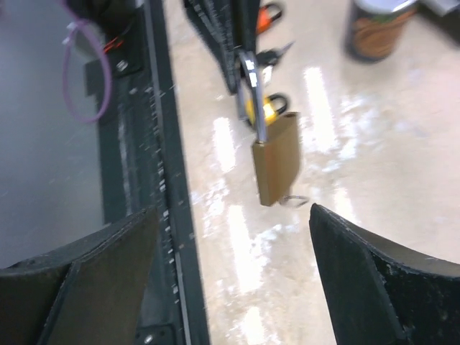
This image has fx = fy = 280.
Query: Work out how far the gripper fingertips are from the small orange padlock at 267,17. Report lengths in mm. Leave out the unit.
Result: 387
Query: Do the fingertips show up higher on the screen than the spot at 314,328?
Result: yes
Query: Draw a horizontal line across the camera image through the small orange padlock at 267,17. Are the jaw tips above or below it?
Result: below
